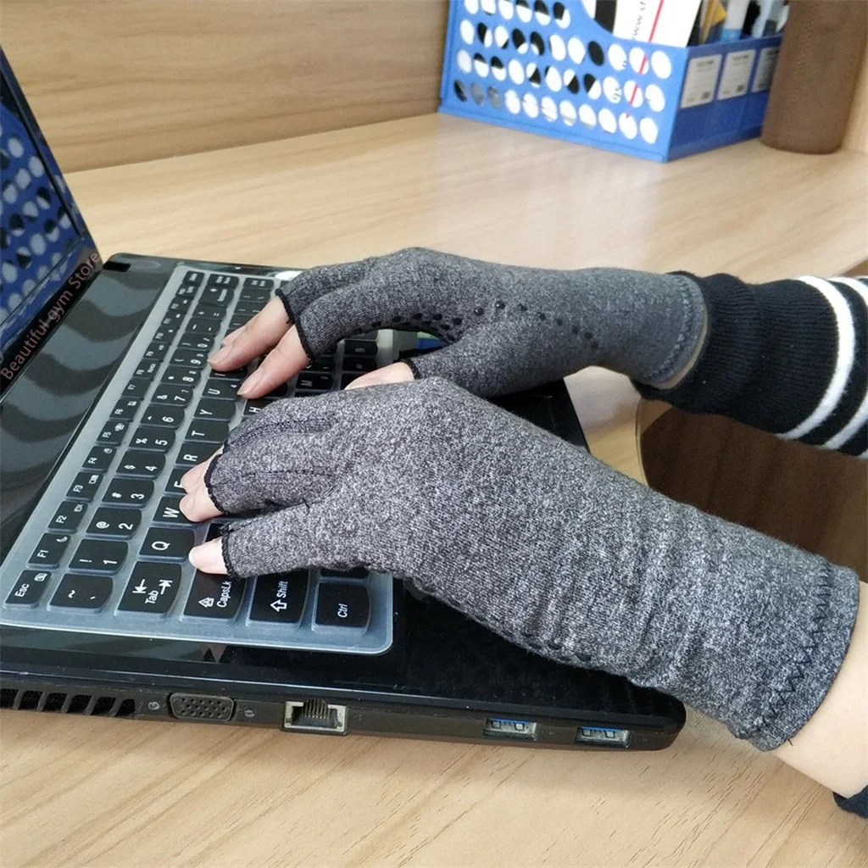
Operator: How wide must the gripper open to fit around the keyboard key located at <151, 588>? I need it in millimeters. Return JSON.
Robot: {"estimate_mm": 20}
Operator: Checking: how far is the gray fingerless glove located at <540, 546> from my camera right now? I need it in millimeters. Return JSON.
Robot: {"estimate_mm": 316}
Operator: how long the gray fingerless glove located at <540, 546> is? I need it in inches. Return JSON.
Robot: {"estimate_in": 7}
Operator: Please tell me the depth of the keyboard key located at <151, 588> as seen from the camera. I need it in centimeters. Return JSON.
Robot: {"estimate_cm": 32}
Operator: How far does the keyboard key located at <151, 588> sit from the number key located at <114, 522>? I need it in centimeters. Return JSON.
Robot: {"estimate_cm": 3}
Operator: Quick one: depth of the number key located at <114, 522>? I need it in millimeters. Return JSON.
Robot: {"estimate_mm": 343}
